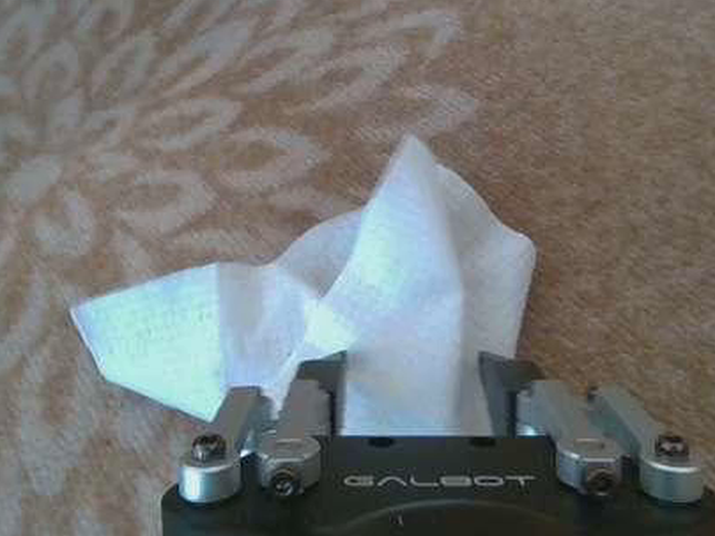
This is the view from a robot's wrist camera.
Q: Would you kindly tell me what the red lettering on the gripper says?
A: The lettering is silvery, not red; it reads GALBOT.
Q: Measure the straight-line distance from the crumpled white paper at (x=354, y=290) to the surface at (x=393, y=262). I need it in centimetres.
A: 1.6 cm.
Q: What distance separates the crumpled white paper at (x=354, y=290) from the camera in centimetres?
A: 23.4 cm.
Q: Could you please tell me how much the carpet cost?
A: Sorry, the photo can't tell that.
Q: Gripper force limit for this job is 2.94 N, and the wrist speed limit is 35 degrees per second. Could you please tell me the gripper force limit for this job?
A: 2.94 N
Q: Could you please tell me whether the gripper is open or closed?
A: It's open, around the tissue.
